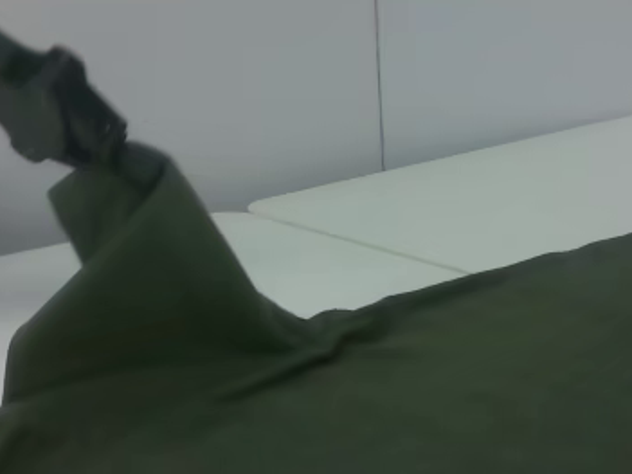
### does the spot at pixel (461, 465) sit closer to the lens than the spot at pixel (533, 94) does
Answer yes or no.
Yes.

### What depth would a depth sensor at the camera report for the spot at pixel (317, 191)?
980 mm.

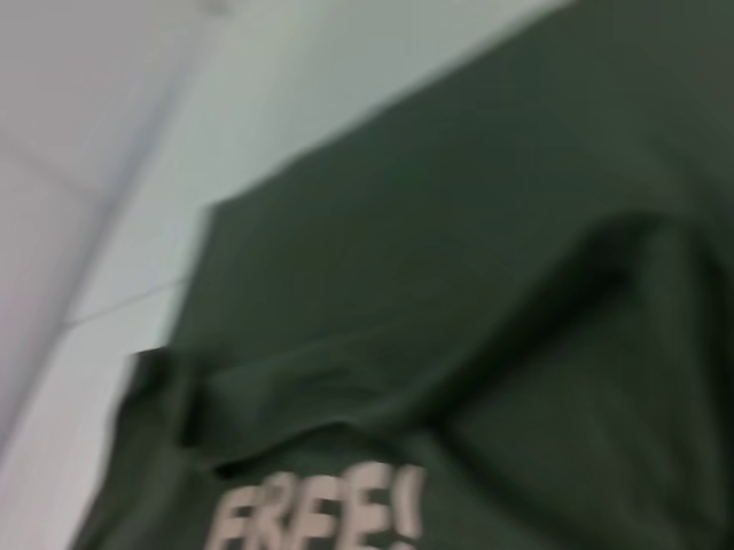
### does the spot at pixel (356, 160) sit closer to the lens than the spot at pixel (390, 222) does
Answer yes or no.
No.

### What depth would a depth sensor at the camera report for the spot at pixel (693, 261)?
306 mm.

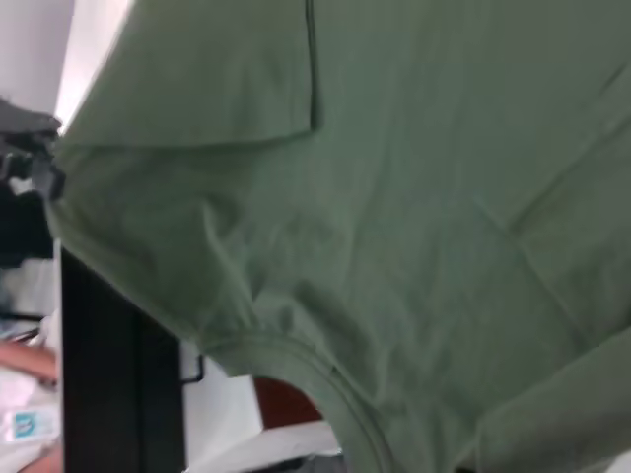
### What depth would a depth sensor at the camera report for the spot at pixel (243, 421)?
628 mm.

